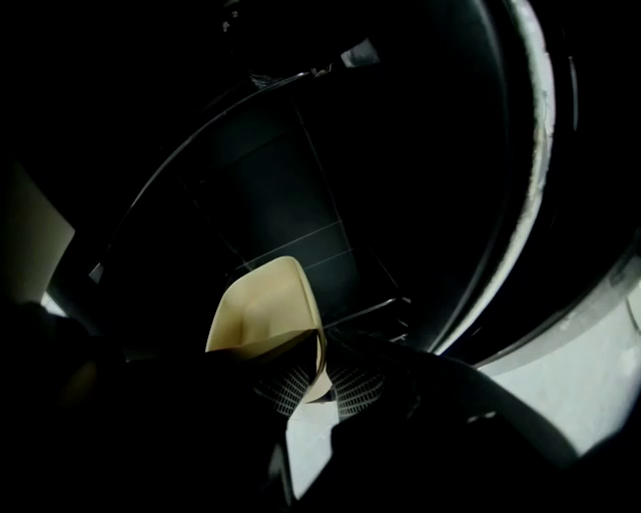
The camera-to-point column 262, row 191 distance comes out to 296 mm.
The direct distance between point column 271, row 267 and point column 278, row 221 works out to 184 mm.
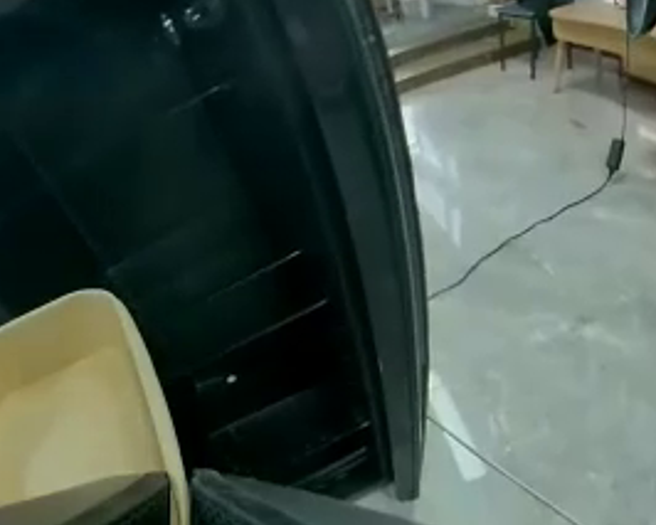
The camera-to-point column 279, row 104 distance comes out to 311 mm.
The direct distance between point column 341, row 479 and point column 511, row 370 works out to 539 mm.
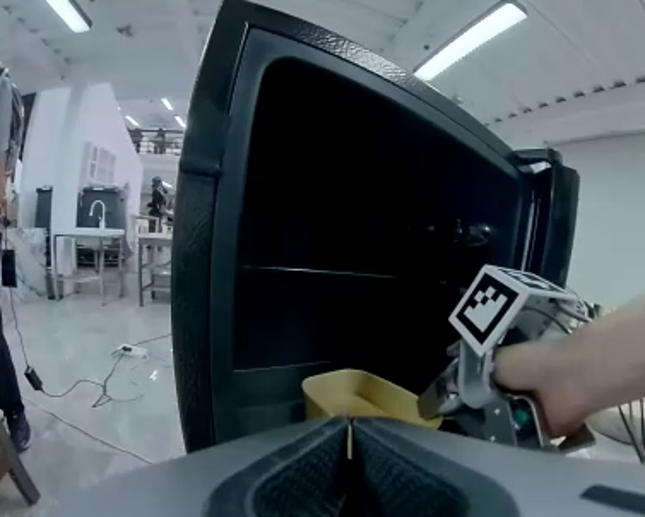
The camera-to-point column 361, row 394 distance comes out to 349 mm.
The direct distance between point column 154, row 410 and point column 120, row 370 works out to 495 mm.
